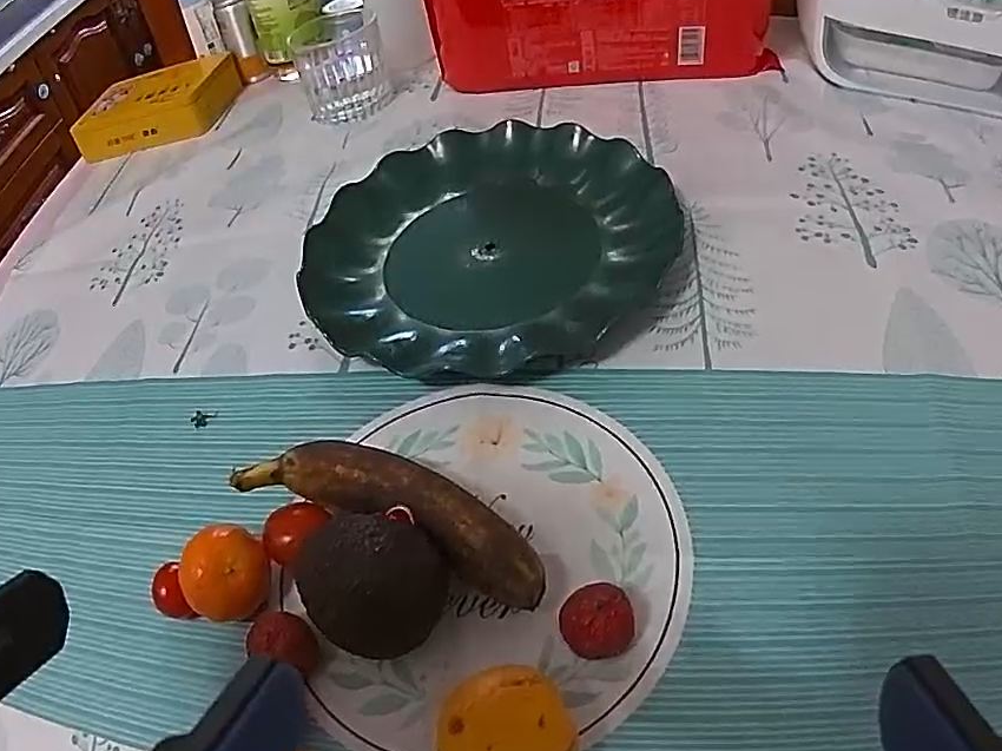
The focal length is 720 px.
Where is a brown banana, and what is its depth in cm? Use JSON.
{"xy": [414, 502], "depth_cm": 31.4}
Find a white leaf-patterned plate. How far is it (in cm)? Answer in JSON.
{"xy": [650, 515], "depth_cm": 34.1}
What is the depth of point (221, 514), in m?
0.354
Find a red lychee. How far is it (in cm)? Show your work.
Pixel: (595, 618)
Edge pixels: (589, 582), (605, 660)
Size in the image = √((605 − 589)² + (660 − 582)²) = 80 px
True size ≈ 3.3 cm
Depth = focal length × true size ÷ size in the image = 720 × 3.3 ÷ 80 = 29.7 cm
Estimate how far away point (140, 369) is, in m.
0.419
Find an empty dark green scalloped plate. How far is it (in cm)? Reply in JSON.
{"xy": [496, 250], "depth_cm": 44.1}
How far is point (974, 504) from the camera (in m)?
0.332
